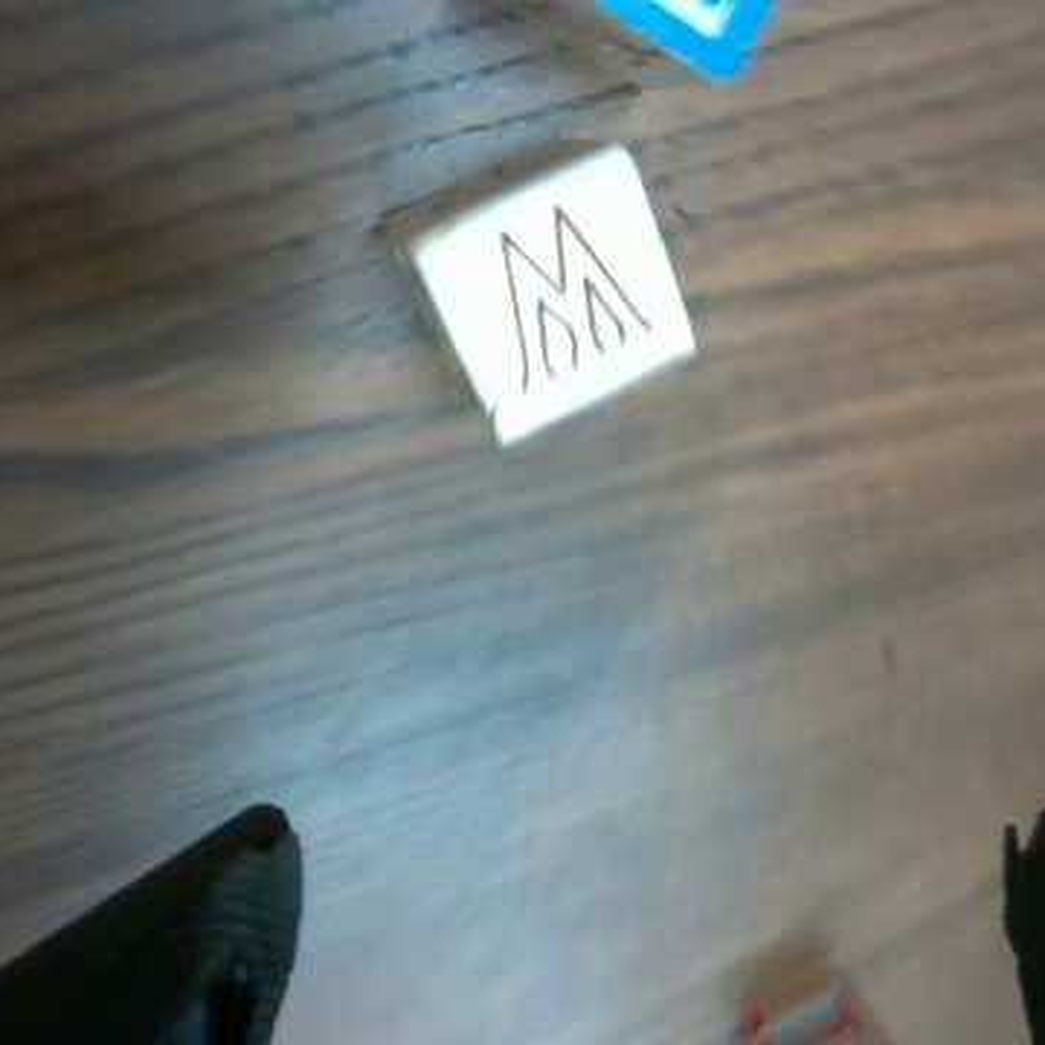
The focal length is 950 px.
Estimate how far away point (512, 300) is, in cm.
12.5
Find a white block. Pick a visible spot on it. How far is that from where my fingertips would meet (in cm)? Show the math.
Where the fingertips would meet: pixel (636, 858), depth ~ 9.5 cm
White block: pixel (535, 256), depth ~ 12.4 cm
Ahead = object depth - fingertip depth = 12.4 - 9.5 = 2.9 cm
Right of the fingertips ~ -1.4 cm
Down from the fingertips ~ -6.9 cm
Total distance = sqrt(ahead**2 + right**2 + down**2) = sqrt(2.9**2 + (-1.4)**2 + (-6.9)**2) = 7.6 cm
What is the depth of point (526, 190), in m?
0.12
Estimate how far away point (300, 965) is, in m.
0.19
